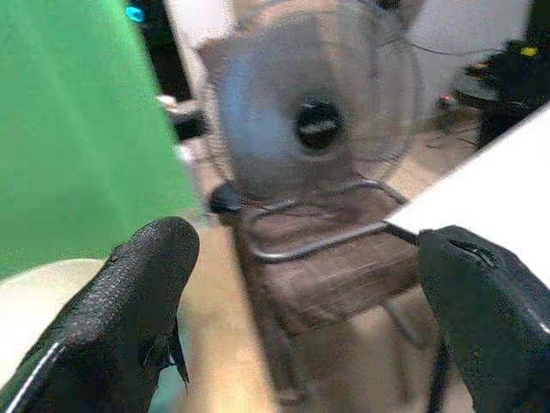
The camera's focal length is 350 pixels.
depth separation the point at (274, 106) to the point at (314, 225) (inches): 8.2
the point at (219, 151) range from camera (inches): 27.6
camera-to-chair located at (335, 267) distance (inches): 28.8
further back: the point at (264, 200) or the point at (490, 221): point at (264, 200)
